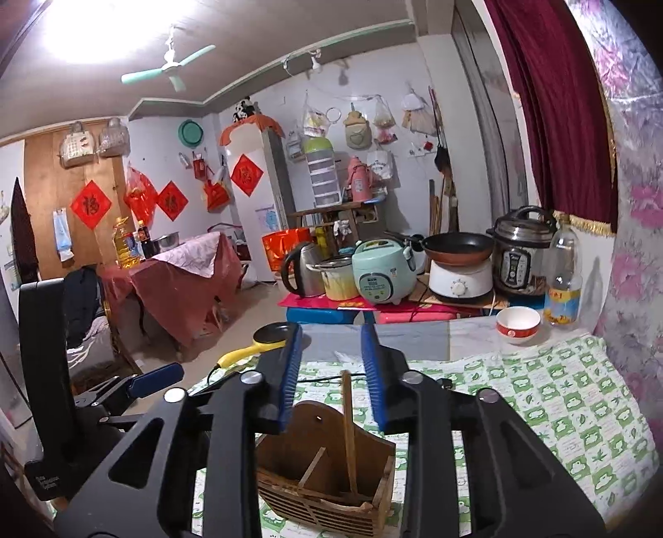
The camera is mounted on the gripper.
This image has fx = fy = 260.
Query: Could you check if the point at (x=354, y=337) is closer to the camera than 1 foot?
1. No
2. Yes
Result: 1
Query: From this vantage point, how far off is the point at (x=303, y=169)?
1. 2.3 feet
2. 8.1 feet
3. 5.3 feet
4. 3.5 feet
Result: 2
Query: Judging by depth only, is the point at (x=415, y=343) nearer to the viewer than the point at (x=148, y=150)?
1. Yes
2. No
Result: 1
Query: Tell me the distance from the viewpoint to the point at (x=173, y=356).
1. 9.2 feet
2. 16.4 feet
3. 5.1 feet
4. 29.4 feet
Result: 3
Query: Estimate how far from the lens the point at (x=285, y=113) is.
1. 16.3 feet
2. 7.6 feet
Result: 2
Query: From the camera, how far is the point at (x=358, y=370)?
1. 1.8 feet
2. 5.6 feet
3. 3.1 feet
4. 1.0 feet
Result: 1
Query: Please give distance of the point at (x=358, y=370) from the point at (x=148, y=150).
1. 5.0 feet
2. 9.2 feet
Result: 2
